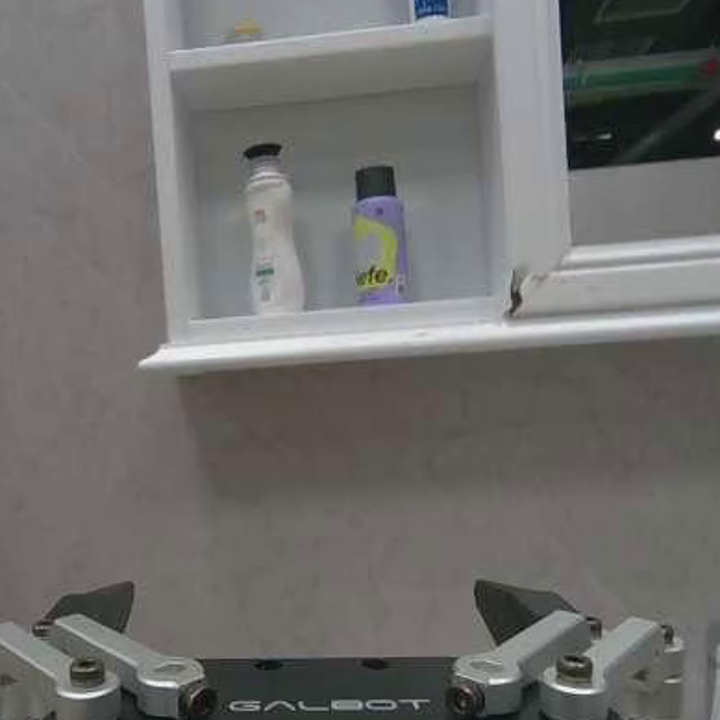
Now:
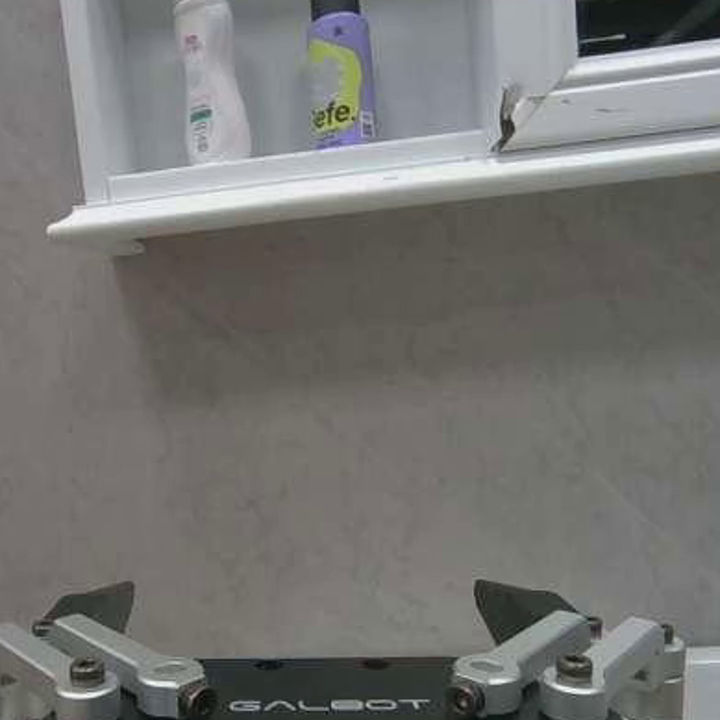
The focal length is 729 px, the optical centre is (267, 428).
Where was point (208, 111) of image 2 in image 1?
[270, 270]
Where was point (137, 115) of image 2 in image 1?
[205, 261]
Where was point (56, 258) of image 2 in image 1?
[129, 375]
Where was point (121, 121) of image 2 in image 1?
[195, 270]
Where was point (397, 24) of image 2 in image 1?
[423, 198]
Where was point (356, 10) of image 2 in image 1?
[393, 194]
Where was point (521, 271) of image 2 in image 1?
[524, 401]
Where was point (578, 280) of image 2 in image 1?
[572, 411]
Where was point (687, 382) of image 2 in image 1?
[665, 499]
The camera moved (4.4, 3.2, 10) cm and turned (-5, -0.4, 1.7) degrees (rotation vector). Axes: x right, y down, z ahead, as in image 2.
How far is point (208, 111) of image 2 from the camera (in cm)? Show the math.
Match in image 1: (270, 270)
Lens distortion: small
Corrected for the turn = (270, 270) rotated by (5, 0.4, -1.7) degrees = (269, 202)
Parallax in y = 202 − 111 = 91 px
Pixels from centre = 202 − 428 = -226 px
Depth = (focal length × move down − pixels from centre × move ahead) / parallax = (729 × 3.2 − (-226) × 10) / 91 = (2332.8 − (-2260)) / 91 = 4592.8 / 91 = 50.5 cm
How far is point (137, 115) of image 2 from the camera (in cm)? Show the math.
Match in image 1: (205, 261)
Lens distortion: small
Corrected for the turn = (205, 261) rotated by (5, 0.4, -1.7) degrees = (203, 195)
Parallax in y = 195 − 115 = 80 px
Pixels from centre = 195 − 428 = -233 px
Depth = (focal length × move down − pixels from centre × move ahead) / parallax = (729 × 3.2 − (-233) × 10) / 80 = (2332.8 − (-2330)) / 80 = 4662.8 / 80 = 58.3 cm
